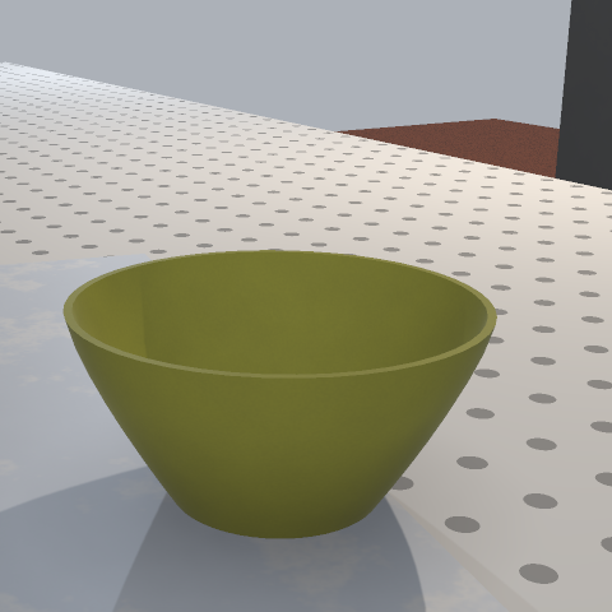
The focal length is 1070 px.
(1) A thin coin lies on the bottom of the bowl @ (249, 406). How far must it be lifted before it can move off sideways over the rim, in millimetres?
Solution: 52
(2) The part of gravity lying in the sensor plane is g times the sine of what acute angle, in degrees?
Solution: 73
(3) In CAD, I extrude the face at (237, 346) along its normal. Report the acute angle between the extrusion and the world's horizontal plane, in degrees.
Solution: 28
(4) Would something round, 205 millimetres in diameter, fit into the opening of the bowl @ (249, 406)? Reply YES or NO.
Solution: NO
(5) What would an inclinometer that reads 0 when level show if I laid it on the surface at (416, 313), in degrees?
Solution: 68
